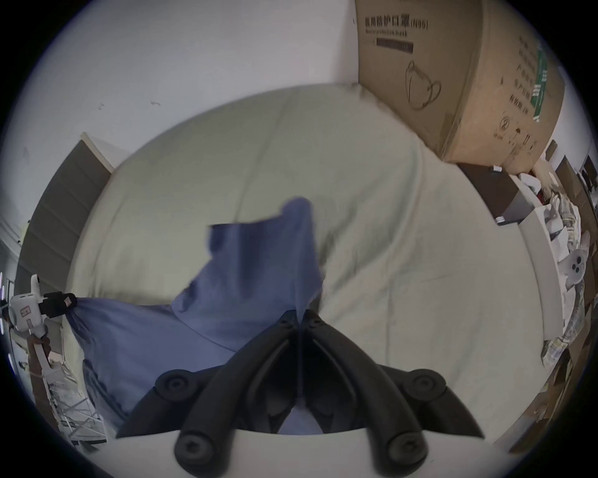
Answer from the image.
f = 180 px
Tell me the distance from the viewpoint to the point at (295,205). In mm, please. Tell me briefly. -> From where the picture was taken, the point at (295,205) is about 249 mm away.
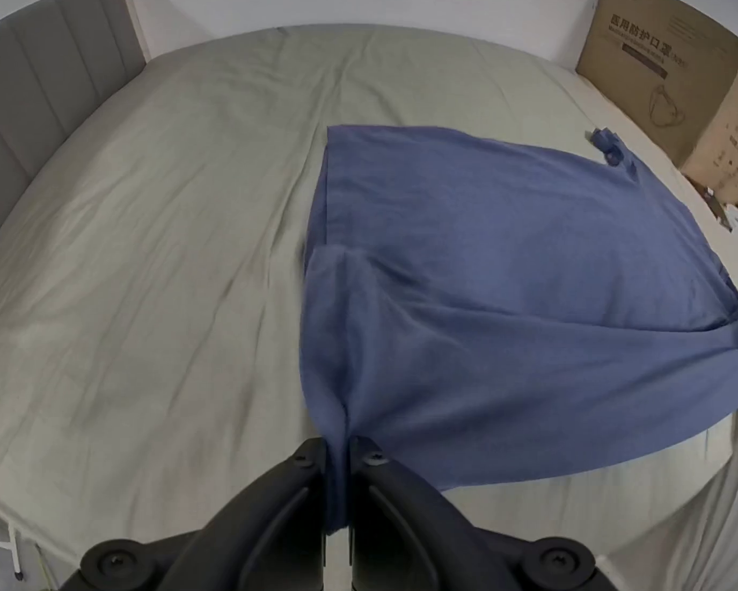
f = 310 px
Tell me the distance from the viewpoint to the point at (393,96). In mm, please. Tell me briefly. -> From where the picture was taken, the point at (393,96) is about 375 mm away.
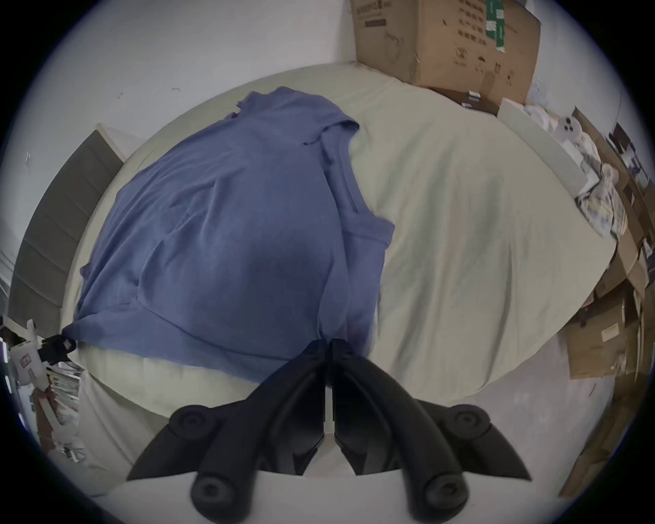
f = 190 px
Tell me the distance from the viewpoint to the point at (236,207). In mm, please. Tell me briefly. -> From where the picture was taken, the point at (236,207) is about 184 mm away.
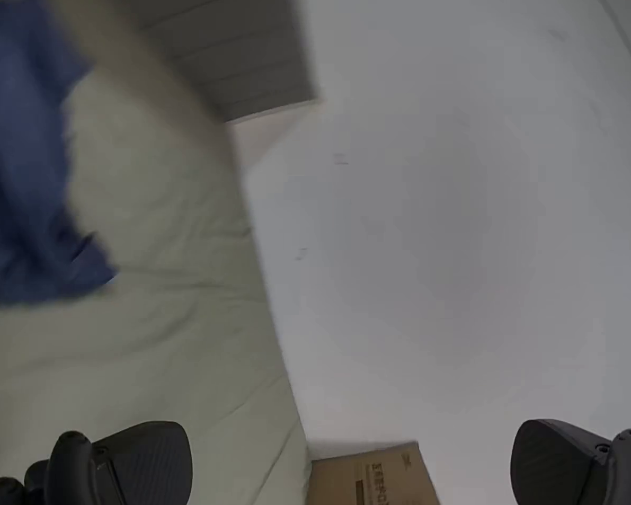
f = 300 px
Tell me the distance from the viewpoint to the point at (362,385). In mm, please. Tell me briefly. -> From where the picture was taken, the point at (362,385) is about 1185 mm away.
